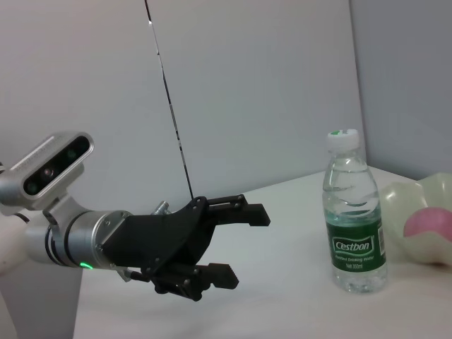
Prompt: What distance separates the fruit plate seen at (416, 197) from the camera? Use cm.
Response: Roughly 61.6cm

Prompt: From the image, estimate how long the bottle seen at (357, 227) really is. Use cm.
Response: Roughly 17.9cm

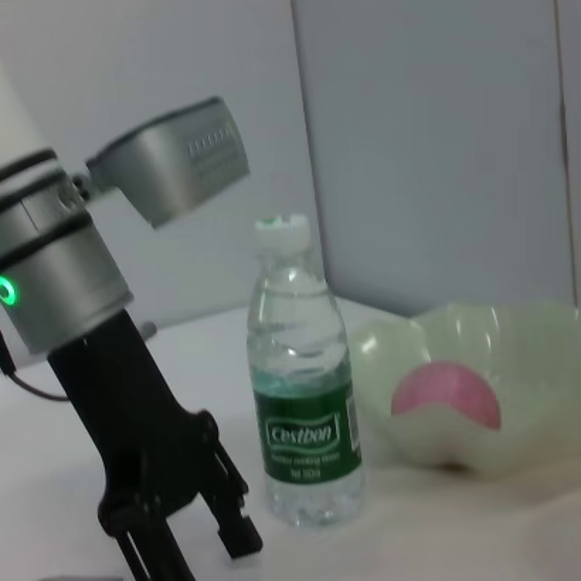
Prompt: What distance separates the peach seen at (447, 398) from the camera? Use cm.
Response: Roughly 52.9cm

